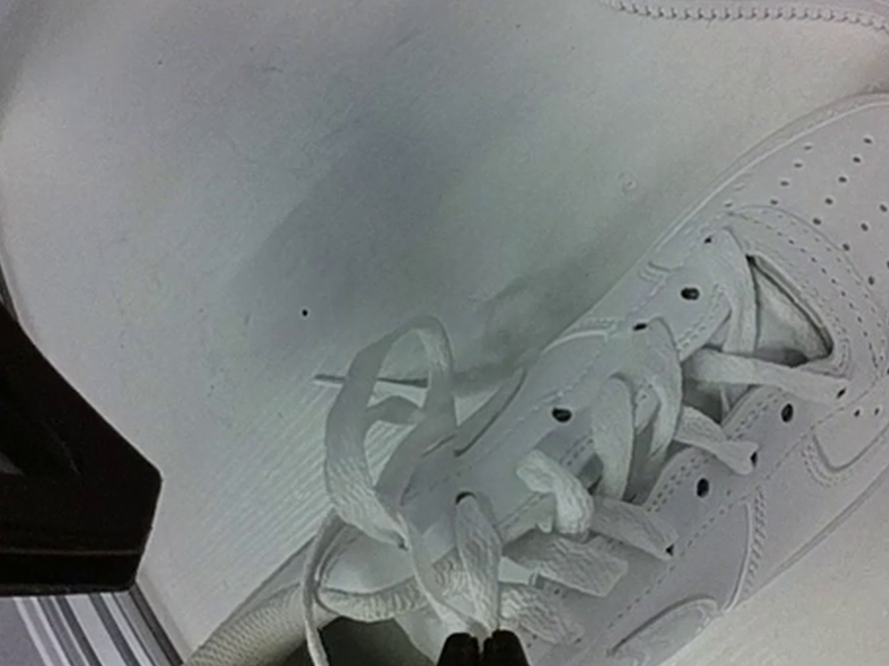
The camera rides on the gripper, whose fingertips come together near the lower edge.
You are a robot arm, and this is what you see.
jaw tips to the shoe seen at <715, 416> forward along the gripper's axis (millimeters): 49
offset from gripper axis to the shoe seen at <715, 416> (millimeters; count left and down as positive): [-45, -10]
